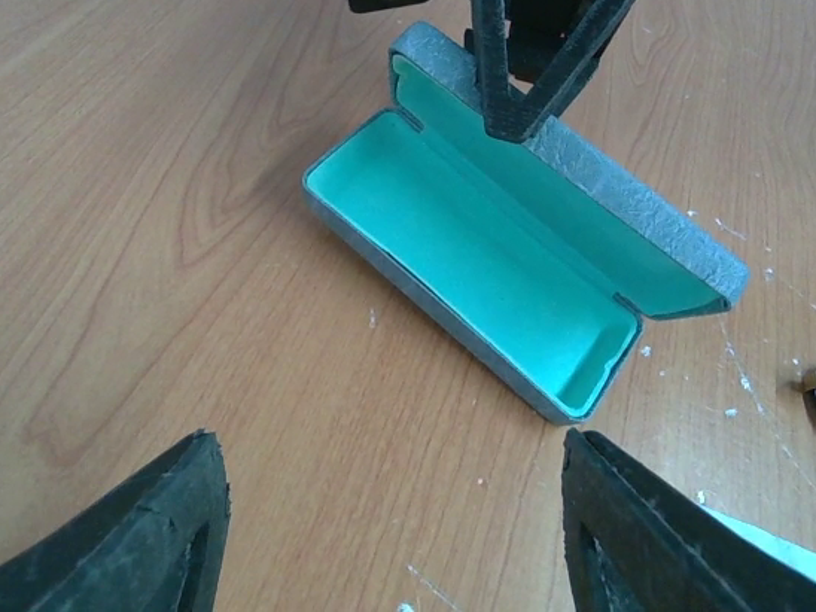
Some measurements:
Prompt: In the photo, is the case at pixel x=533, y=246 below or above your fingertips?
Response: Above.

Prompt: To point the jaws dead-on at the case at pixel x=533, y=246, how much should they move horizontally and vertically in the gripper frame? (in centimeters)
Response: 6.7 cm to the right / 4.0 cm down.

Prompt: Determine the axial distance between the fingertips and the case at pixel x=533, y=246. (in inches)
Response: 7.2 in.

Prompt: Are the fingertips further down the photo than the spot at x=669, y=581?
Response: No.

